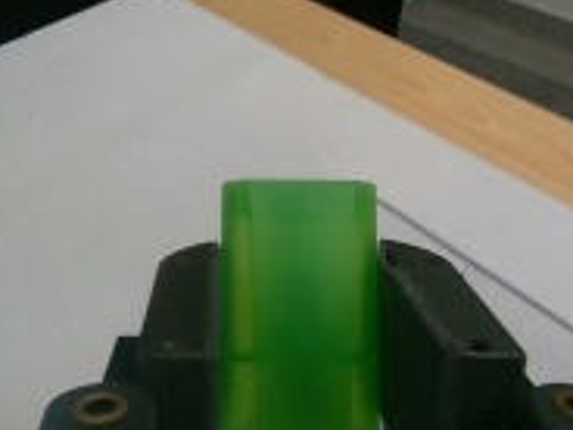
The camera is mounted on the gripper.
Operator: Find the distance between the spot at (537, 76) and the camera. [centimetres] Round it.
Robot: Around 176 cm.
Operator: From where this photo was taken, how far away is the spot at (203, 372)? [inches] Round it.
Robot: Somewhere near 3 in.
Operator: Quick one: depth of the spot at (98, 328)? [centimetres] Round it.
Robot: The spot at (98, 328) sits about 31 cm away.
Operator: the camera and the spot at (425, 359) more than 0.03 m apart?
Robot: yes
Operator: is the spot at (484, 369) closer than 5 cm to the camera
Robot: no
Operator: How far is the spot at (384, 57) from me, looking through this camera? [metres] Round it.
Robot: Roughly 0.53 m.
